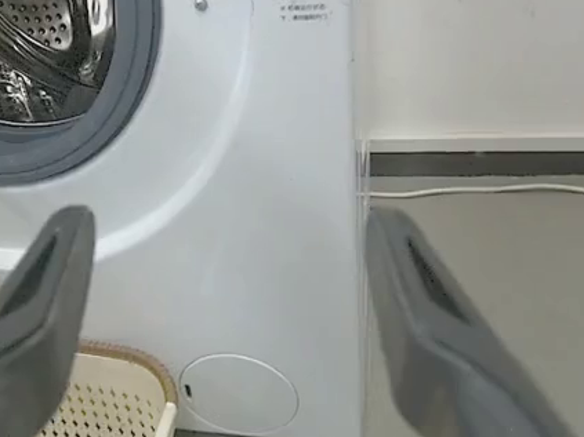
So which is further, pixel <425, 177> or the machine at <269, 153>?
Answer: Pixel <425, 177>
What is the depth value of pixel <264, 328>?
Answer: Approx. 59.2 centimetres
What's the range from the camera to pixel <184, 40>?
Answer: Approx. 46.7 centimetres
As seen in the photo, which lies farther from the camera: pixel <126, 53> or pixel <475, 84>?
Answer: Pixel <475, 84>
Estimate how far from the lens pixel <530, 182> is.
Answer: Approx. 108.3 centimetres
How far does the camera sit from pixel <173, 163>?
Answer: Approx. 52.2 centimetres
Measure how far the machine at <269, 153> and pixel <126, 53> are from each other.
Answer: Approx. 12.5 centimetres
